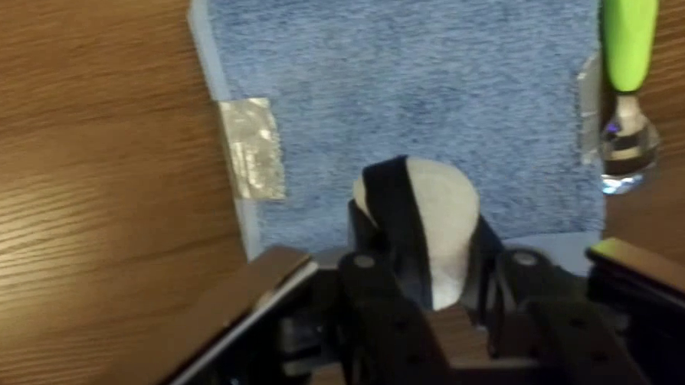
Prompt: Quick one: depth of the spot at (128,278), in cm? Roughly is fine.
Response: 31 cm

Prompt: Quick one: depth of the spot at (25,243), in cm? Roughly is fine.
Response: 31 cm

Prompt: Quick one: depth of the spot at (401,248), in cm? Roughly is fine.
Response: 15 cm

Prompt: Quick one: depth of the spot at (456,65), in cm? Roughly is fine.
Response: 25 cm

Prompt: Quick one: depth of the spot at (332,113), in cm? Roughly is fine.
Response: 26 cm

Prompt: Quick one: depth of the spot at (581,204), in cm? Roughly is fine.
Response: 27 cm

